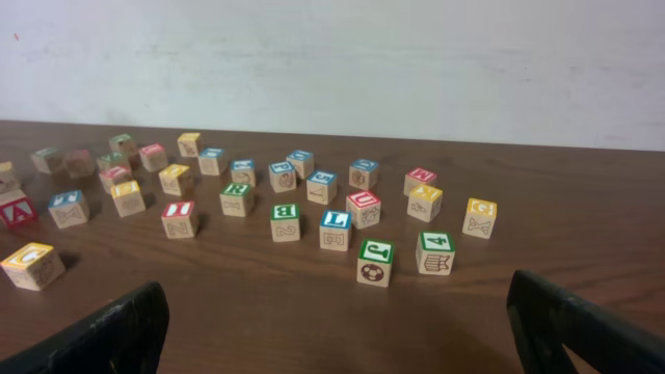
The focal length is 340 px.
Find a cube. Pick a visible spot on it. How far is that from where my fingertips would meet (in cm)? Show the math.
Where the fingertips would meet: pixel (328, 309), depth ≈ 9.5 cm
Cube: pixel (33, 266), depth ≈ 30.6 cm
Forward = object depth − fingertip depth = 30.6 − 9.5 = 21.1 cm
Right of the fingertips ≈ -27.1 cm
Down from the fingertips ≈ 4.0 cm
Straight-line distance = √(forward² + right² + down²) = √(21.1² + (-27.1)² + 4.0²) = 34.6 cm
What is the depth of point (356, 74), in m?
0.569
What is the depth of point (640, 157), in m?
0.544
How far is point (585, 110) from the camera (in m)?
0.549
